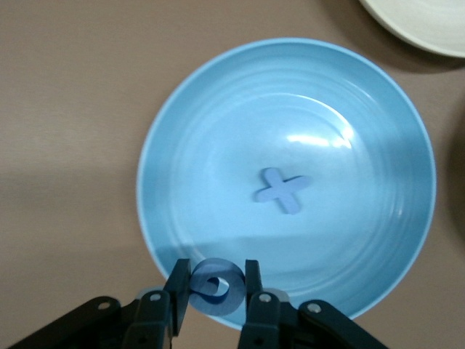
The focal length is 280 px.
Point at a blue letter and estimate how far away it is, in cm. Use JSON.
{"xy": [216, 286], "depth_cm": 14.5}
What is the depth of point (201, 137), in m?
0.196
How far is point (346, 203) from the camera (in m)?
0.208
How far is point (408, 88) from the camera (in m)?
0.208
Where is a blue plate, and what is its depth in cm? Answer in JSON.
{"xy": [378, 241], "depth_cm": 20.5}
